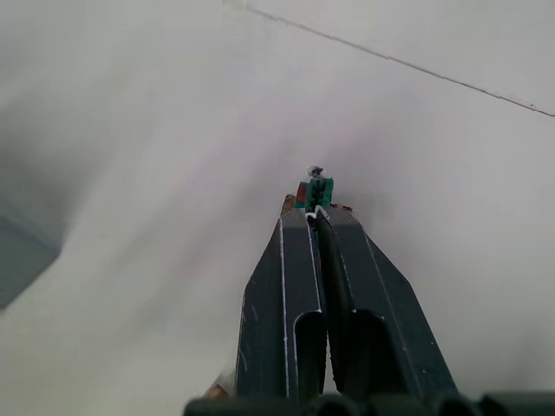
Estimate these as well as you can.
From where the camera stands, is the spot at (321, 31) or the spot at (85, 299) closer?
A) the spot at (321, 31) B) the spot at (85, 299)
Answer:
B) the spot at (85, 299)
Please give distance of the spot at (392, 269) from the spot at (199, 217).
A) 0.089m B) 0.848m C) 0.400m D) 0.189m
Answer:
A) 0.089m
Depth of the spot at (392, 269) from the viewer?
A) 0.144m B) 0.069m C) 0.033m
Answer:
B) 0.069m
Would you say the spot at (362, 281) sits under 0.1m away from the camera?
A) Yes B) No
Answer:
A) Yes
